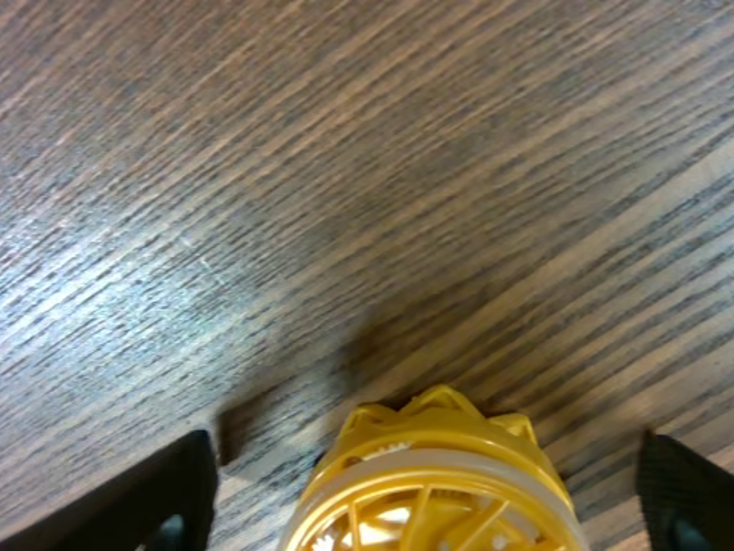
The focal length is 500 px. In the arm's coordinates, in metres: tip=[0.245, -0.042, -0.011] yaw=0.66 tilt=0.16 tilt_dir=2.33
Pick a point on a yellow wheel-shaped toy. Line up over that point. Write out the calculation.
Yellow wheel-shaped toy: pixel (427, 487)
Spot straight below the gripper: (430, 455)
Offset right in the picture ≈ 0.000 m
Offset up in the picture ≈ 0.009 m (measured in the arm's xy plane; from this camera angle, the point appears below the landing spot)
Picture right, in the arm's axes = (cos(yaw), sin(yaw)) = (cos(0.66), sin(0.66)) = (0.790, 0.613)
Picture up, in the arm's axes = (-sin(yaw), cos(yaw)) = (-0.613, 0.790)
Move = offset right × picture right + offset up × picture up = 0.000 × (0.790, 0.613) + 0.009 × (-0.613, 0.790) = (-0.006, 0.007) m
Goal = tip + move = (0.245, -0.042) + (-0.006, 0.007) = (0.239, -0.035) m
Distance to move = √((-0.006)² + 0.007²) = 0.009 m
Lined up to begin with (within 0.02 m)? 0.009 < 0.02, so yes
